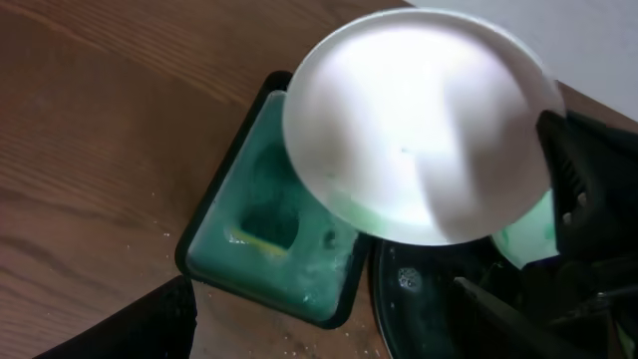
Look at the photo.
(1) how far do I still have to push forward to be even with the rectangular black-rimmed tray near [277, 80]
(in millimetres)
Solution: 366 mm
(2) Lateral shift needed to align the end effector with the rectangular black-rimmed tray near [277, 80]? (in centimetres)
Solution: 5.8 cm left
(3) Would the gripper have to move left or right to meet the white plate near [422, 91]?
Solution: right
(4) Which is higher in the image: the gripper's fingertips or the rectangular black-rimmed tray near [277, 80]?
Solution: the rectangular black-rimmed tray near [277, 80]
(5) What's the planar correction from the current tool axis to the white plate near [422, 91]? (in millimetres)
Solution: 66 mm right, 31 mm up
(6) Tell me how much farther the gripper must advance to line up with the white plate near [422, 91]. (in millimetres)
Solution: 146 mm
